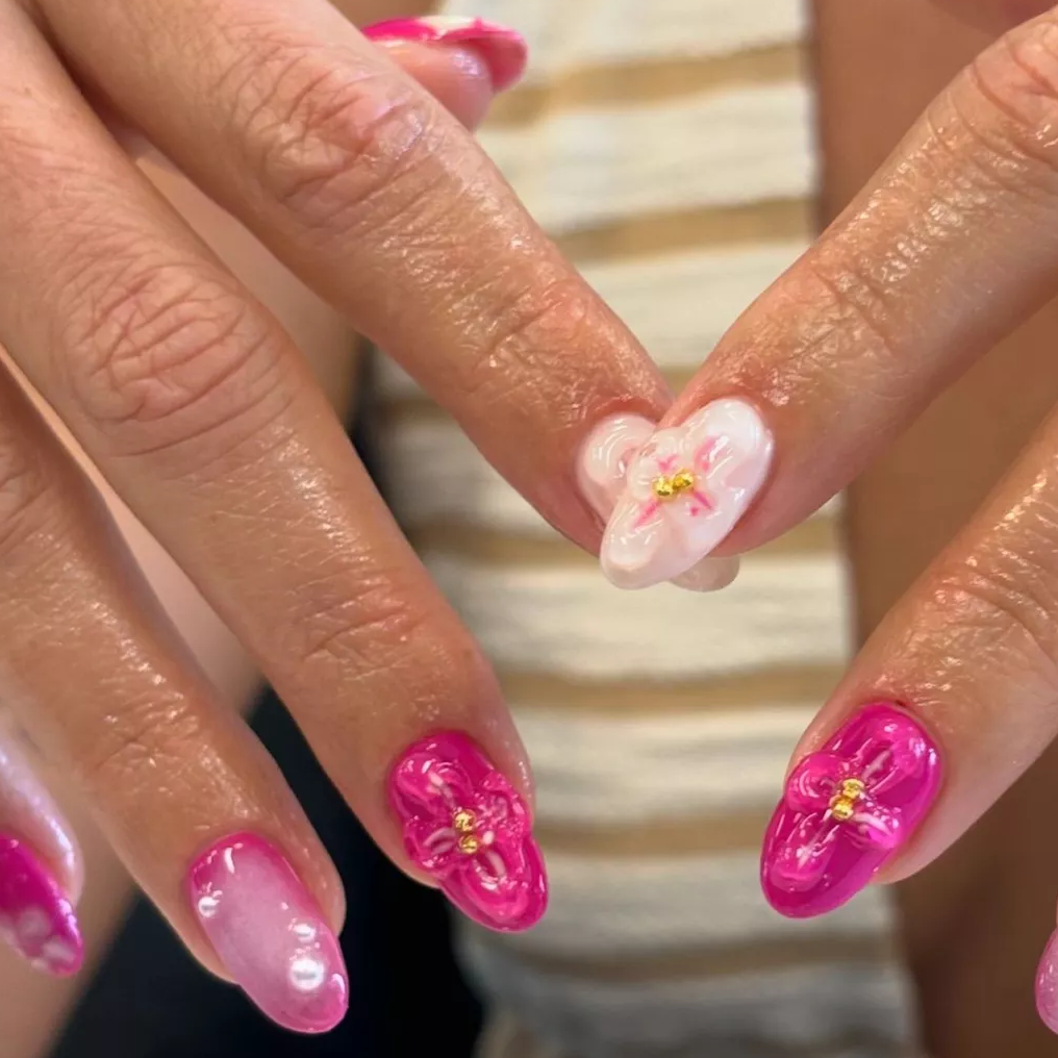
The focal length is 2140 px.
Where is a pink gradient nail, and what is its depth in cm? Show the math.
Location: (848, 811)
Edges: (776, 908), (915, 721)
Size in the image = sqrt((915 - 776)**2 + (908 - 721)**2) = 233 px
True size ~ 1.8 cm
Depth = focal length * true size / size in the image = 2140 * 1.8 / 233 = 16.5 cm
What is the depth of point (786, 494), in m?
0.166
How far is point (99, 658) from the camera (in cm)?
17.2
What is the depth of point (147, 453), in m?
0.171
